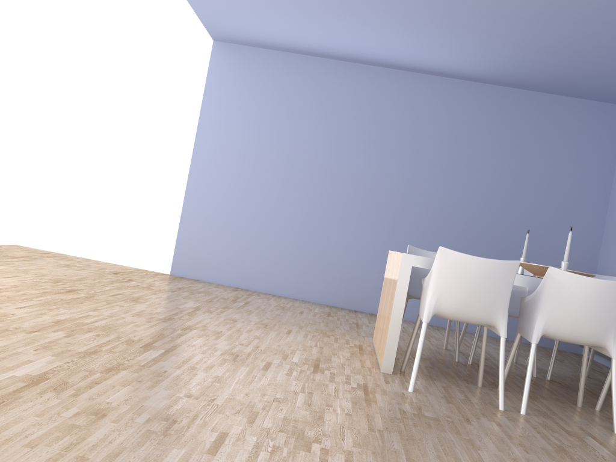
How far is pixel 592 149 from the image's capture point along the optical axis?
18.8 ft

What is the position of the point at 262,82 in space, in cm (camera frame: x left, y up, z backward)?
(51, 167, -600)

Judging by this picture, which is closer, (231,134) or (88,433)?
(88,433)

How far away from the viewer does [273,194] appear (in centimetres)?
596

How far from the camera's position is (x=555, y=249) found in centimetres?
573

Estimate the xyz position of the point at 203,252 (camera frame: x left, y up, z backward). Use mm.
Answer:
(1182, -240, -6005)

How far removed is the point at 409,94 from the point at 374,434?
14.8 ft

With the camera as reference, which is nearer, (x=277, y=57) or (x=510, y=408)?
(x=510, y=408)

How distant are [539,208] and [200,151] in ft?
12.4

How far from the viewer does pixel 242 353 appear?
3.00 meters

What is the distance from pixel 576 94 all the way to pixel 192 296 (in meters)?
4.45

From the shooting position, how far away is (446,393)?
9.68 ft

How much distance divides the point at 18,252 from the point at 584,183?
6022 millimetres

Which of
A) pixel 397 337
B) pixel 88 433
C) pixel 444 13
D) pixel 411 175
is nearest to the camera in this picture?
pixel 88 433

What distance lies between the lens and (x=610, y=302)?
2.82 meters

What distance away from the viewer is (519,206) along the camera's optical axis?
576 cm

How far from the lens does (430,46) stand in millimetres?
5080

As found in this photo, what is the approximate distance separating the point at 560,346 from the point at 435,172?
7.48 ft

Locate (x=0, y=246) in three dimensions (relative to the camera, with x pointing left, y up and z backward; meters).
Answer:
(3.29, -0.17, -5.72)

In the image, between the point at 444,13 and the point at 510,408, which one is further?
the point at 444,13

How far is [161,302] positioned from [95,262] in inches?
84.2

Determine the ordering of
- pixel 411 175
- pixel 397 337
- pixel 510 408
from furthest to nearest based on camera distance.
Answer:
pixel 411 175
pixel 397 337
pixel 510 408

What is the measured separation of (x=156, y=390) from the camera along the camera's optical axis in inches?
84.1
